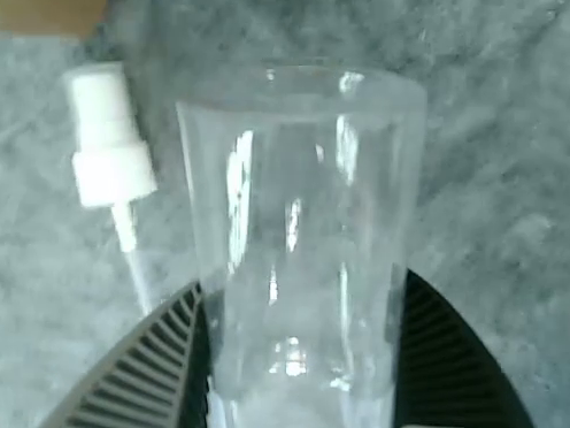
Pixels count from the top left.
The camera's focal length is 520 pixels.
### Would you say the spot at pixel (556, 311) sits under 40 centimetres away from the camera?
yes

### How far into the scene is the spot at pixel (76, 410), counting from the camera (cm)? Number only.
10

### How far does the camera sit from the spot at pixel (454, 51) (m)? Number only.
0.16

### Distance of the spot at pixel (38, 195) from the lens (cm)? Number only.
20

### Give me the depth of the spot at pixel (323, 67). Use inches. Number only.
7

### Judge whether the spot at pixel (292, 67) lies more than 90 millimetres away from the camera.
yes

